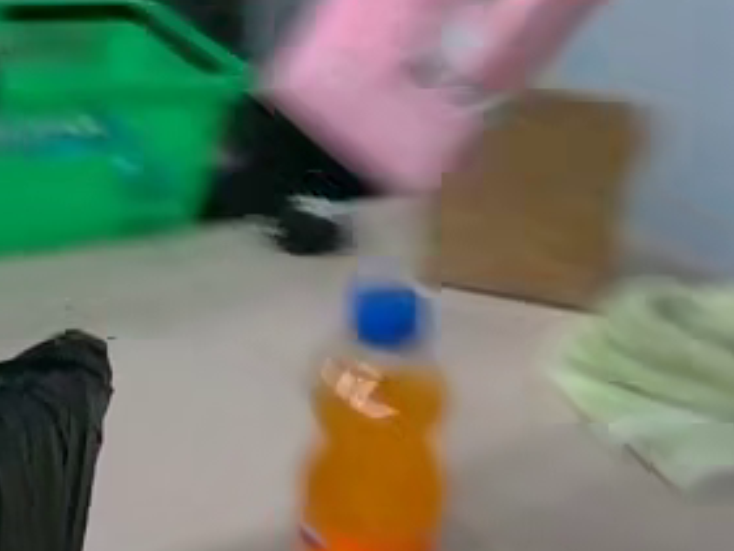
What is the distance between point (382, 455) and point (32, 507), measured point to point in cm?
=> roughly 30.8 cm
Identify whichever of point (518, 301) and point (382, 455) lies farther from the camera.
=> point (518, 301)
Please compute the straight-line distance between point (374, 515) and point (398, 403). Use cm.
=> roughly 4.4 cm
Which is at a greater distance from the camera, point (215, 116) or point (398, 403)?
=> point (215, 116)
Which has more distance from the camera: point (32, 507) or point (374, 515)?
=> point (374, 515)
